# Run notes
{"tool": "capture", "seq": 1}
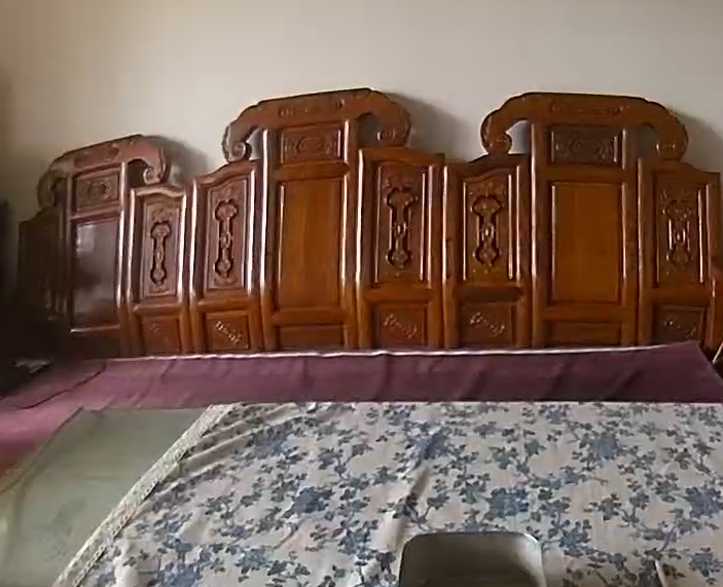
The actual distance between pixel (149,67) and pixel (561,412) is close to 1.57 m.
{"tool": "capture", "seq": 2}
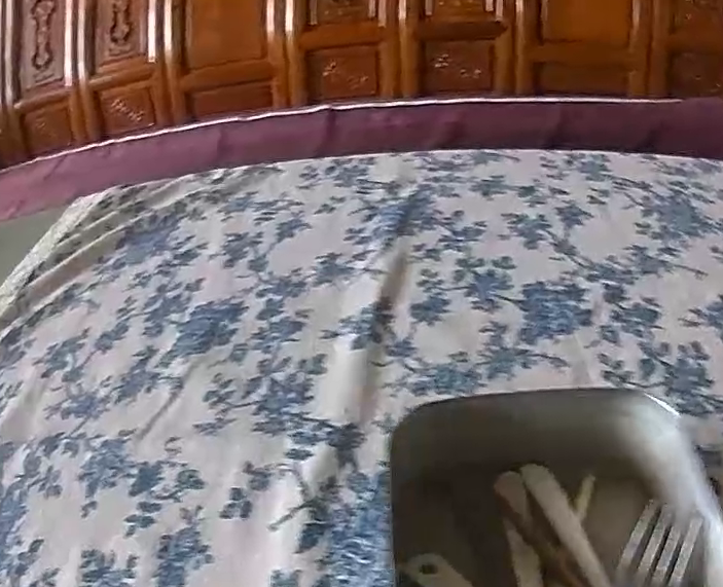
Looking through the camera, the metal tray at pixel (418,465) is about 0.26 m away.
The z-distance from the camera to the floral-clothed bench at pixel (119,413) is 0.36 m.
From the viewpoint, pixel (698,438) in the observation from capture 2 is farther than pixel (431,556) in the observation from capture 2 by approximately 0.04 m.
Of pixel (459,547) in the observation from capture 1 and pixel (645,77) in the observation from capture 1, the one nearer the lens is pixel (459,547) in the observation from capture 1.
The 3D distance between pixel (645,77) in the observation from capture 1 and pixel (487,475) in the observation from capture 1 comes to 1.22 m.
